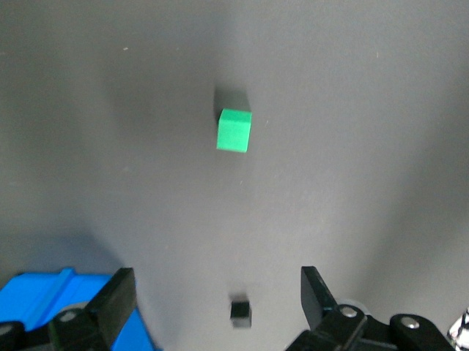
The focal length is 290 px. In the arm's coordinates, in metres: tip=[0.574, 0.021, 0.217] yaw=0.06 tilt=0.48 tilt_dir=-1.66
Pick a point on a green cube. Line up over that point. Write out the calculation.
Green cube: at (235, 122)
Where the gripper would land: (239, 144)
Offset right in the image ≈ -0.003 m
Offset up in the image ≈ 0.026 m
Image right, in the arm's axes = (cos(yaw), sin(yaw)) = (cos(0.06), sin(0.06)) = (0.998, 0.060)
Image up, in the arm's axes = (-sin(yaw), cos(yaw)) = (-0.060, 0.998)
Move = offset right * image right + offset up * image up = -0.003 * (0.998, 0.060) + 0.026 * (-0.060, 0.998) = (-0.005, 0.026) m
Goal = tip + move = (0.574, 0.021) + (-0.005, 0.026) = (0.569, 0.047) m
Distance to move = sqrt((-0.005)^2 + 0.026^2) = 0.026 m
Already lined up (within 0.02 m)? 0.026 >= 0.02, so no
